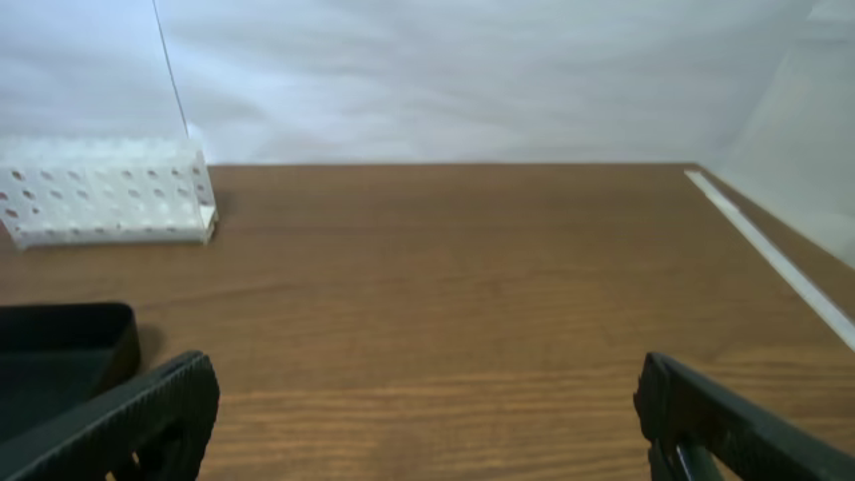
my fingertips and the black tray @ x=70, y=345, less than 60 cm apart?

Yes

